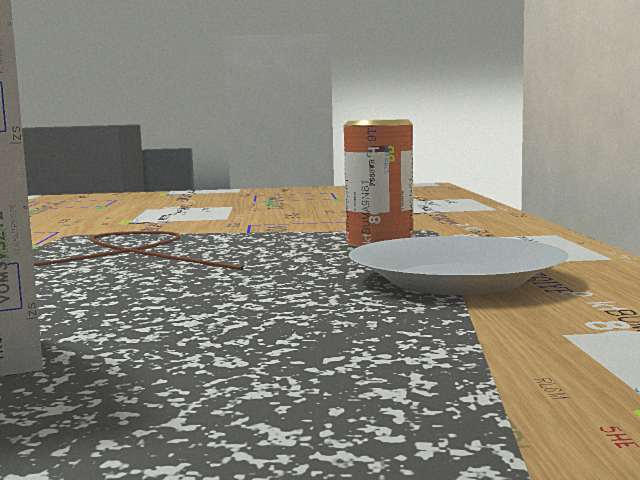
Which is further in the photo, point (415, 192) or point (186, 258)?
point (415, 192)

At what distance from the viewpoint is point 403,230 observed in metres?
0.736

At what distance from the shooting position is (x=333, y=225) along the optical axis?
3.000 ft

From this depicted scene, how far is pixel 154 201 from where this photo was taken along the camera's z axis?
48.35 inches

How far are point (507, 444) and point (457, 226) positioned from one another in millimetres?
589

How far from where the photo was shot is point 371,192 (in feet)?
2.376

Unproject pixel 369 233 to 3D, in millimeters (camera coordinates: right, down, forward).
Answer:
(47, -6, 731)

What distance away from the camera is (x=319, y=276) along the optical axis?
2.059 ft

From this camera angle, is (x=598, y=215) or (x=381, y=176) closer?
(x=381, y=176)

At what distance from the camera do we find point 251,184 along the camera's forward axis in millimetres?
2942

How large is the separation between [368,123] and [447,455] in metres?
0.460

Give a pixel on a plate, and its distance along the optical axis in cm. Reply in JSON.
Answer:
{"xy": [458, 262], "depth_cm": 64.5}

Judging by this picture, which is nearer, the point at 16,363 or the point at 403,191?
the point at 16,363

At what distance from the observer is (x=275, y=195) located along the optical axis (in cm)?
126.9

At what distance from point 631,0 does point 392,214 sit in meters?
0.493

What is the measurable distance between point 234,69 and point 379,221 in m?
2.259

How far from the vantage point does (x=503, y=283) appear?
54.3 cm

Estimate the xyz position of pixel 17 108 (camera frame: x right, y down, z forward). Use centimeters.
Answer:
(-15.0, -6.5, 38.7)
